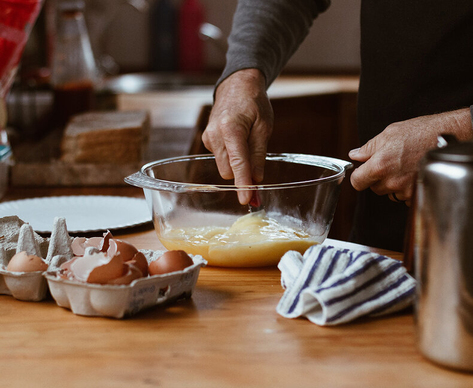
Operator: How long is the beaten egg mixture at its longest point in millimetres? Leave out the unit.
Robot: 192
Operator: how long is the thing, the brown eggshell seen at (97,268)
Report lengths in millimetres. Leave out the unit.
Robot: 56
